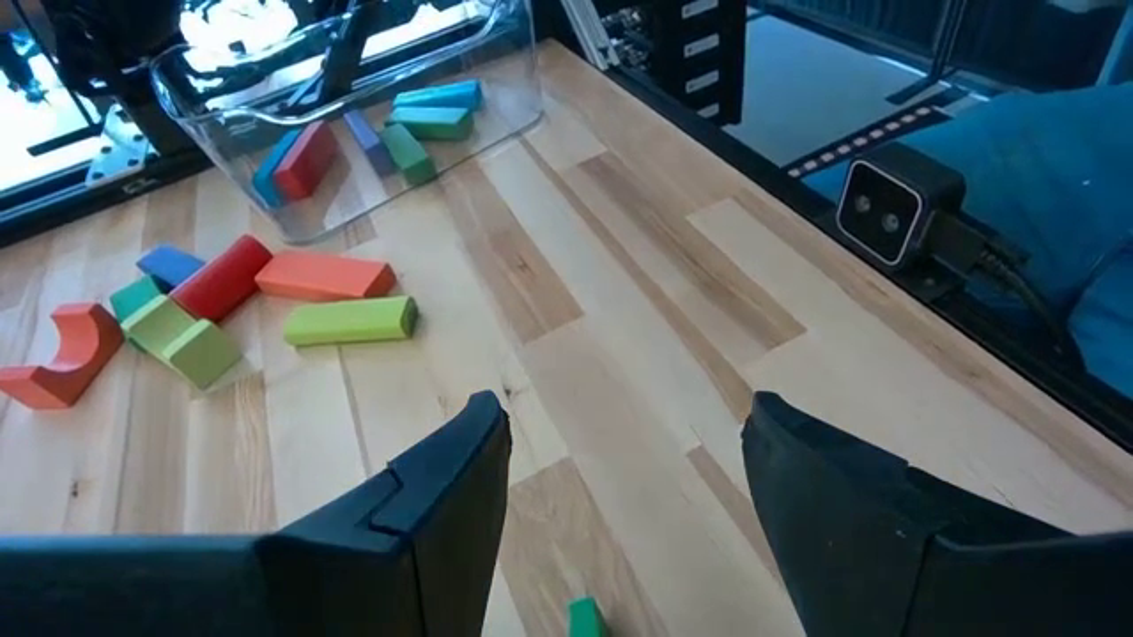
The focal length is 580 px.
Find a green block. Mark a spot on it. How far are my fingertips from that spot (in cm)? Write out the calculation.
Where the fingertips would meet: at (625, 424), depth ≈ 11.0 cm
Green block: at (411, 158), depth ≈ 42.1 cm
Forward = object depth - fingertip depth = 42.1 - 11.0 = 31.1 cm
Right of the fingertips ≈ -12.8 cm
Down from the fingertips ≈ -14.1 cm
Straight-line distance = √(forward² + right² + down²) = √(31.1² + (-12.8)² + (-14.1)²) = 36.5 cm
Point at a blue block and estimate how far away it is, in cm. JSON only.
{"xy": [457, 96], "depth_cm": 41.5}
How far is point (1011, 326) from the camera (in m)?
0.26
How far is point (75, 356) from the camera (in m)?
0.35
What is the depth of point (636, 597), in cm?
21.3
